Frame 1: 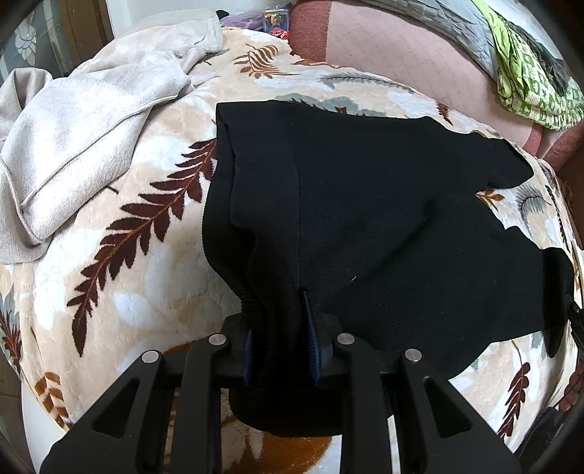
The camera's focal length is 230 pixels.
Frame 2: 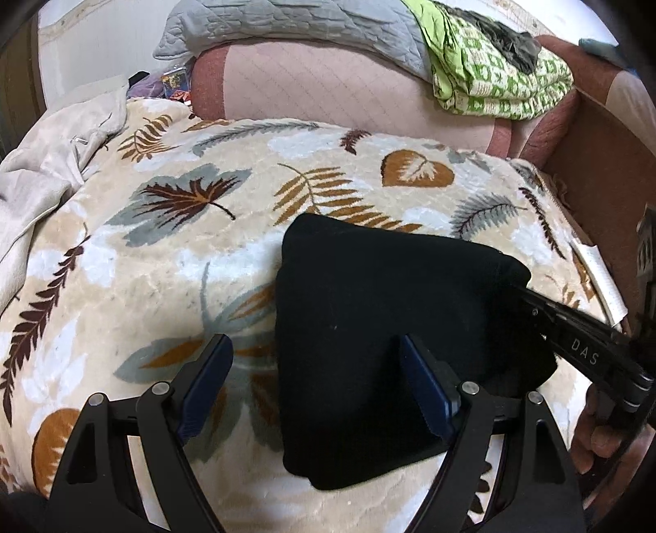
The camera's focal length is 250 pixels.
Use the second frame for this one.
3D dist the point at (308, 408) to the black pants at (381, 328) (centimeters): 5
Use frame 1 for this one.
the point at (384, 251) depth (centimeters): 13
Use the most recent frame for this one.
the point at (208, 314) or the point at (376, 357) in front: point at (376, 357)
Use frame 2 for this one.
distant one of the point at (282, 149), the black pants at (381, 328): point at (282, 149)
